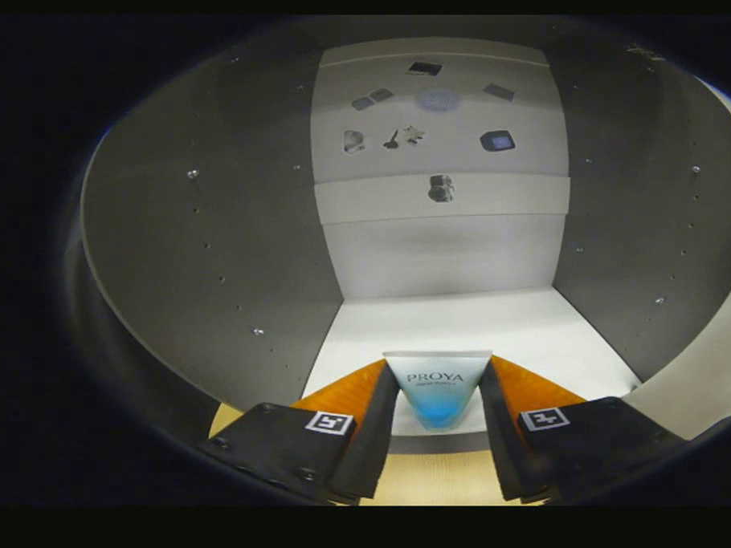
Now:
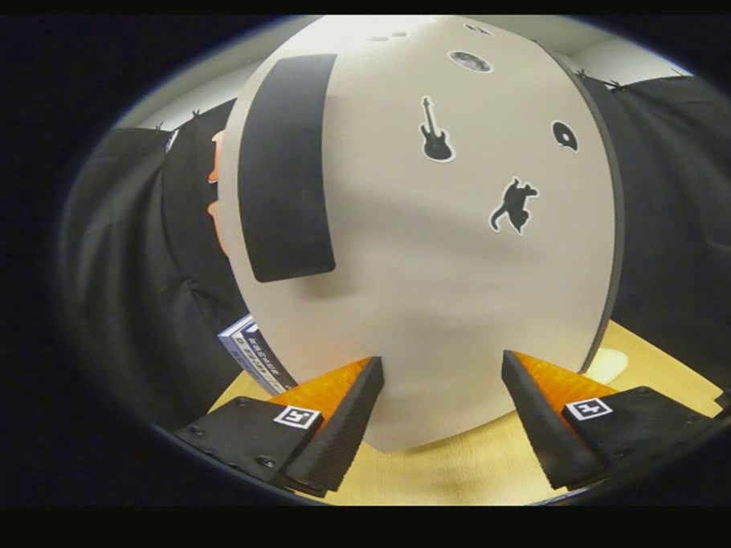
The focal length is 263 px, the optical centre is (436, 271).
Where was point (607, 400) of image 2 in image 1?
on the gripper
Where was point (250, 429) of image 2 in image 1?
on the gripper
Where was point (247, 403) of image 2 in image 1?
on the gripper
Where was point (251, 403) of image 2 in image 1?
on the gripper
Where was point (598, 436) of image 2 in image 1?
on the gripper
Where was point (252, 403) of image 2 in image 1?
on the gripper
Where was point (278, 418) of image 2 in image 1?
on the gripper
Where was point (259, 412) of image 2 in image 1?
on the gripper
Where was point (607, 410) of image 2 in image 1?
on the gripper
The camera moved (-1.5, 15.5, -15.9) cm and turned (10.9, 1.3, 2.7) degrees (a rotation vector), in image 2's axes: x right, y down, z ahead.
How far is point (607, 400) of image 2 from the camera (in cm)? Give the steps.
Same point in image 1: it moves with the camera, so can't triangulate
Depth by eye ~ 8.0 cm
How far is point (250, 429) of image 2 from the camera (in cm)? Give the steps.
Same point in image 1: it moves with the camera, so can't triangulate
Depth by eye ~ 5.8 cm
